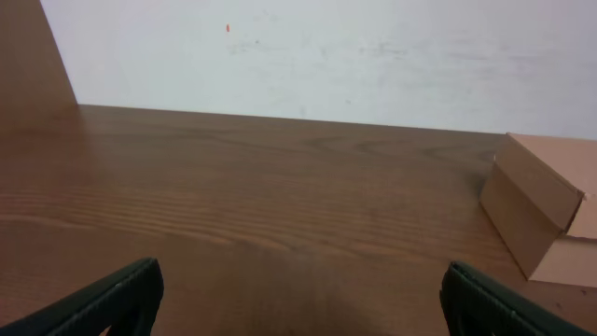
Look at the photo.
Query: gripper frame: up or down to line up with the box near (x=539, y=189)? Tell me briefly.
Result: The gripper should go down.
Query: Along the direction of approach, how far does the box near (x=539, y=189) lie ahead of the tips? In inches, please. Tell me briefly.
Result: 7.1 inches or so.
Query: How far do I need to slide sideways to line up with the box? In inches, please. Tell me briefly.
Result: Roughly 9.1 inches right for the box.
